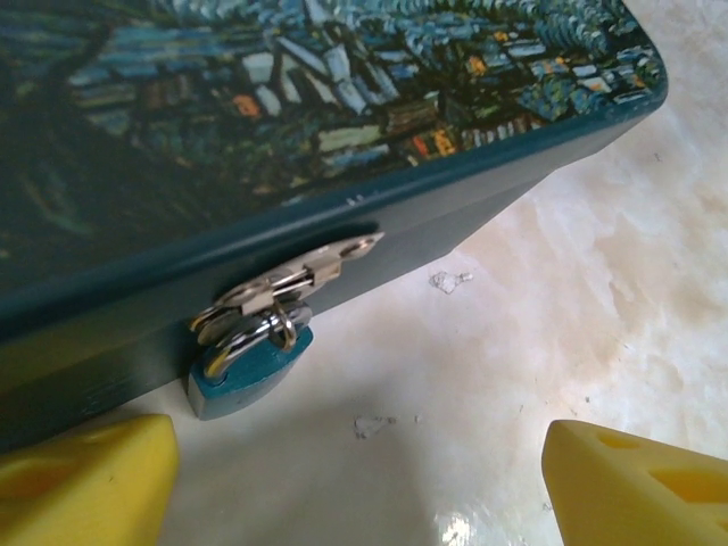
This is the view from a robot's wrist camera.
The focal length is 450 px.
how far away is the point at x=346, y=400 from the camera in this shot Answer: around 116 mm
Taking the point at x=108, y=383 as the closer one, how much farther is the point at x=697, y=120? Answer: around 171 mm
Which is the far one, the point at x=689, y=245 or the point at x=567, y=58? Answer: the point at x=689, y=245
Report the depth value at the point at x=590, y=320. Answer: around 159 mm
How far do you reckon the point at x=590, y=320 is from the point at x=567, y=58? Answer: around 110 mm
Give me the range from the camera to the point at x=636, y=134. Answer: around 218 mm
